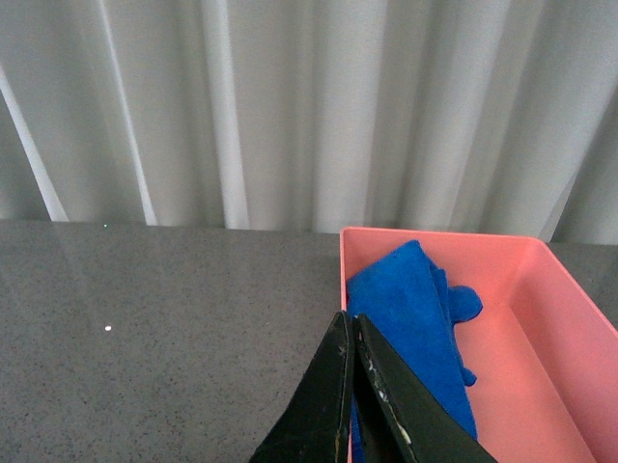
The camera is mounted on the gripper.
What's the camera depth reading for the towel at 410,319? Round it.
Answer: 15 inches
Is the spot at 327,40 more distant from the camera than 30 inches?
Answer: nope
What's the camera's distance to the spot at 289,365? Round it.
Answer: 17 inches
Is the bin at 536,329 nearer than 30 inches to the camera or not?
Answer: yep
